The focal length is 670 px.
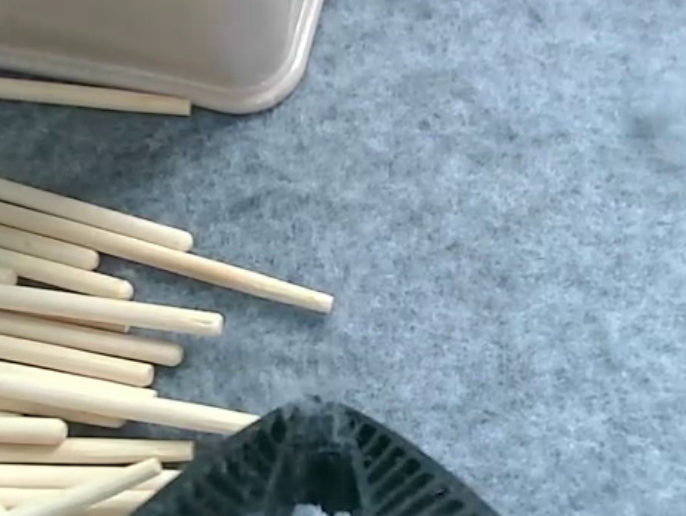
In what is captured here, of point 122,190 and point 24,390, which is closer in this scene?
point 24,390

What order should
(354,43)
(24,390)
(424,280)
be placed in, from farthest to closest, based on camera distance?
(354,43)
(424,280)
(24,390)

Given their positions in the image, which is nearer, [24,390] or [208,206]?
[24,390]

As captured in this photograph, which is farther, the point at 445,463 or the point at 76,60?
the point at 76,60

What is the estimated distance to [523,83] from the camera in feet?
0.635

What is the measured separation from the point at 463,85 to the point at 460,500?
131 mm

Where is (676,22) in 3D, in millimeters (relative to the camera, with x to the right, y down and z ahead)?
(101, -71, 202)

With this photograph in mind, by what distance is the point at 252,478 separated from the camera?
99 millimetres

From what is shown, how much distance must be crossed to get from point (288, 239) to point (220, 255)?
18 mm

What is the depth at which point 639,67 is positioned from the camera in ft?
0.643

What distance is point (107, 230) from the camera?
6.73 inches

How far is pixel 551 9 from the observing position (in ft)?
0.670

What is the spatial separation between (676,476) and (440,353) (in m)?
0.061

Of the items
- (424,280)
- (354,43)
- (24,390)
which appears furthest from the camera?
(354,43)

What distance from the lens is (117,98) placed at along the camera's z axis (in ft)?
0.612

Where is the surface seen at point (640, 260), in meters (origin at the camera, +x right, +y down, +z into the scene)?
(0.078, 0.001, 0.172)

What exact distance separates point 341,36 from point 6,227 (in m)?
0.105

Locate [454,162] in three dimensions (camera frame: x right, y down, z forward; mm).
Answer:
(31, -26, 184)

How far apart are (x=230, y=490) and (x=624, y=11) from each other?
0.184m

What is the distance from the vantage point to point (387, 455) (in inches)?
4.20

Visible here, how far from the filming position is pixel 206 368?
6.36 inches

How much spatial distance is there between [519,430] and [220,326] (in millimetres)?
75

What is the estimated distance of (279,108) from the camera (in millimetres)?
190
